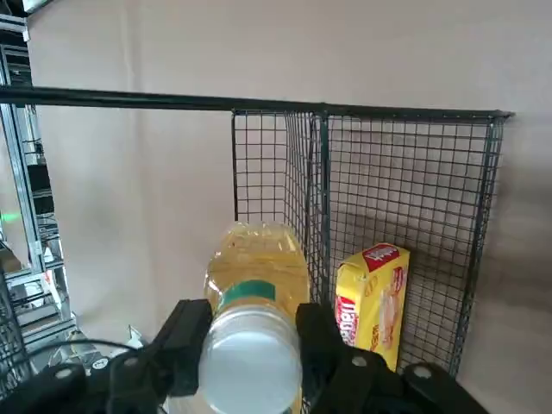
Operator: Seen from the camera, which is farther off, the surface at 308,87 or the bottle at 256,311?
(A) the bottle at 256,311
(B) the surface at 308,87
Robot: (B) the surface at 308,87
Operator: What is the depth value of the surface at 137,198?
(A) 81 cm
(B) 120 cm
Robot: (A) 81 cm
Operator: Between the surface at 432,91 and the surface at 60,28, which is at greater depth?
(A) the surface at 432,91
(B) the surface at 60,28
Robot: (B) the surface at 60,28
Operator: What depth does the camera see the surface at 523,199 at?
(A) 30 cm
(B) 61 cm
Robot: (A) 30 cm
Operator: Range to the surface at 446,304?
(A) 68 cm
(B) 36 cm
(C) 127 cm
Robot: (B) 36 cm
Operator: Say the depth of the surface at 436,162.
(A) 10 cm
(B) 63 cm
(C) 19 cm
(D) 34 cm
Robot: (D) 34 cm
